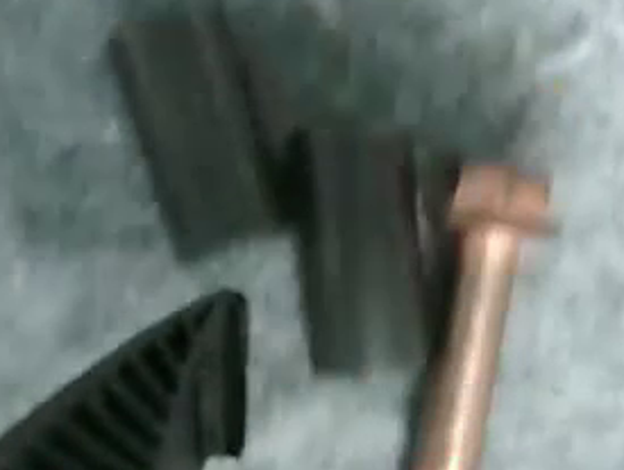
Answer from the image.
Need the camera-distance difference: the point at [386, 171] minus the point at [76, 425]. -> It's 45 mm deeper.
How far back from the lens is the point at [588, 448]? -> I'd say 159 mm.
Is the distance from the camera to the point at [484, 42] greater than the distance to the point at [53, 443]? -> yep
